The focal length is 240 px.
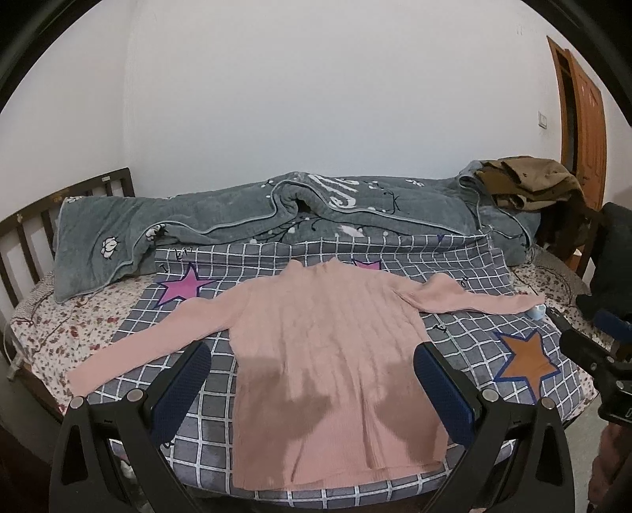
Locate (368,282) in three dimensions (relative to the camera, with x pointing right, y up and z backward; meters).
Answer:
(0.129, -0.019, -0.551)

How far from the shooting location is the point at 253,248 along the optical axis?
622 mm

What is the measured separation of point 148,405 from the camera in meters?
0.059

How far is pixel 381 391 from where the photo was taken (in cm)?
30.0

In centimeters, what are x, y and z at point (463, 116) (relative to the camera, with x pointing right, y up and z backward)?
(71.0, 74.4, -79.5)

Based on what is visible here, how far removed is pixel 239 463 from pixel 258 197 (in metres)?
0.668

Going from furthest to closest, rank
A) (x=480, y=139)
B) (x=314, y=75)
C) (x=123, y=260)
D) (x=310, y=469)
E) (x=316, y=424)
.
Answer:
(x=480, y=139)
(x=314, y=75)
(x=123, y=260)
(x=316, y=424)
(x=310, y=469)

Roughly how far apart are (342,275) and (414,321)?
0.210 m

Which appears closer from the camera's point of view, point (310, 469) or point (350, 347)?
point (310, 469)

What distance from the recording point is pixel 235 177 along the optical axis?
96.8cm

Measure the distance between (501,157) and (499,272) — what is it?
801 mm

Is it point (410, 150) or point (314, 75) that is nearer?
point (314, 75)

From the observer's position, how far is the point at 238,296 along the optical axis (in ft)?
1.637

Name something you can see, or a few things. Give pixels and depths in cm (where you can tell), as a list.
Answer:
- grey checked sheet (466, 343): 36.0 cm
- grey quilt (276, 220): 66.2 cm
- pink knit sweater (331, 347): 37.6 cm
- wooden headboard (23, 241)

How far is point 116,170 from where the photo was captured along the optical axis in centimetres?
79.8

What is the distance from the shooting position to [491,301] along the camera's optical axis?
45.7 centimetres

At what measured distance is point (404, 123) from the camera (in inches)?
32.92

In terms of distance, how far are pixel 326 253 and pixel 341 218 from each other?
4.35 inches
